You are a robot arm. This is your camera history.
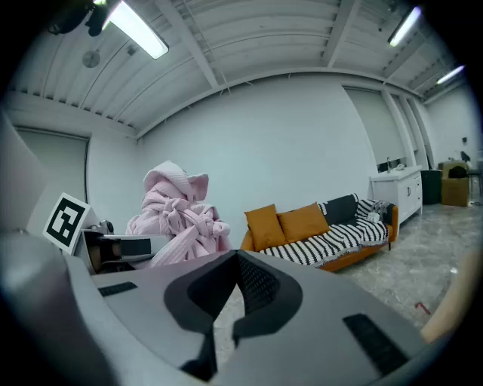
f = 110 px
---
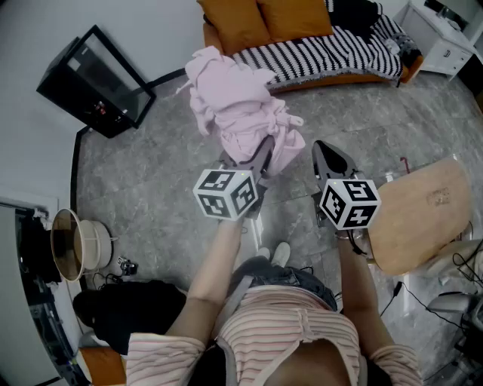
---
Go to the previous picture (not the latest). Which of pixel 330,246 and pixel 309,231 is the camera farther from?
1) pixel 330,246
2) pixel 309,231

2

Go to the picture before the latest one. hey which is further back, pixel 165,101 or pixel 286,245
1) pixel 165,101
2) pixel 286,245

1

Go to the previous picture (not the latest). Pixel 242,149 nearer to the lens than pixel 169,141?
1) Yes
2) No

1

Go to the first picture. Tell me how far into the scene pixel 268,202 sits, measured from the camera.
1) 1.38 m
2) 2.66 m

1

